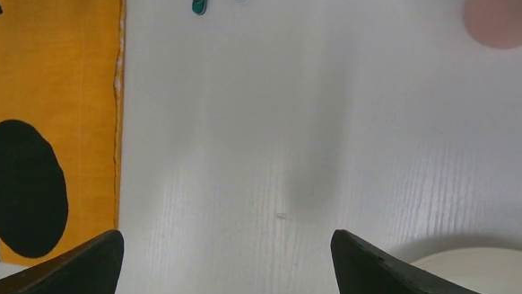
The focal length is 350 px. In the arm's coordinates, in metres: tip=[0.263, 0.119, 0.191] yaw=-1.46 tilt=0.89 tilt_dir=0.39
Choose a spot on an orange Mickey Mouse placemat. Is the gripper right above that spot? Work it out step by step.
Orange Mickey Mouse placemat: at (34, 71)
Going straight down, the gripper lands at: (290, 204)
Error right in the image: about -0.291 m
Error up in the image: about 0.141 m
Image right, in the arm's axes = (cos(yaw), sin(yaw)) = (cos(-1.46), sin(-1.46)) = (0.111, -0.994)
Image up, in the arm's axes = (-sin(yaw), cos(yaw)) = (0.994, 0.111)
Move = error right * image right + error up * image up = -0.291 * (0.111, -0.994) + 0.141 * (0.994, 0.111) = (0.108, 0.305) m
Target = tip + move = (0.263, 0.119) + (0.108, 0.305) = (0.371, 0.424) m
Length of the move = sqrt(0.108^2 + 0.305^2) = 0.324 m
Lined up (within 0.02 m)? 0.324 >= 0.02, so no
